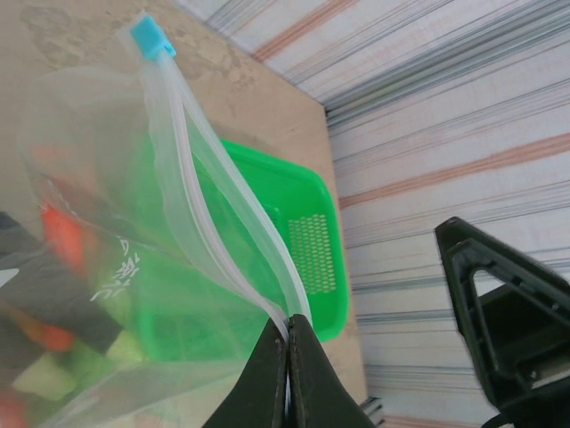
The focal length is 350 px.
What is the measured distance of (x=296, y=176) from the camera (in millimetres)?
545

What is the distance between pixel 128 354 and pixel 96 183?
0.162 metres

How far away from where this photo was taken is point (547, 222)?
2.131 feet

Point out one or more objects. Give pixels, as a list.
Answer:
- blue slider (153, 36)

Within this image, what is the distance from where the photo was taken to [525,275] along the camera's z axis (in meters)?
0.170

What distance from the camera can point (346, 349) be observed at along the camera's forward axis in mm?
724

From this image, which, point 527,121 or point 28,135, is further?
point 527,121

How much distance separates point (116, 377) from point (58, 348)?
0.187 ft

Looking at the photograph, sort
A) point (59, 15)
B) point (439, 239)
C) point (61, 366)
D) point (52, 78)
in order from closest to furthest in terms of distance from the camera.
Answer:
1. point (439, 239)
2. point (61, 366)
3. point (52, 78)
4. point (59, 15)

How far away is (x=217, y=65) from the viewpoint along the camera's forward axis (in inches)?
23.72

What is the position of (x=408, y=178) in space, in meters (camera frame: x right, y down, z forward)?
(0.300, -0.078, 0.819)

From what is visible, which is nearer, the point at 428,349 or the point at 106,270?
the point at 106,270

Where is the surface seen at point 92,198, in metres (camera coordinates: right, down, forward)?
(-0.172, -0.012, 0.314)

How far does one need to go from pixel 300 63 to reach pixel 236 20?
0.621ft

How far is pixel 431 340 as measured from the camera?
2.442 ft

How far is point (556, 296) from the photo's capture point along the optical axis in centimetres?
16.5

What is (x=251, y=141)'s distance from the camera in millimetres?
628

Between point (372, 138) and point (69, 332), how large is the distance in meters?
0.780
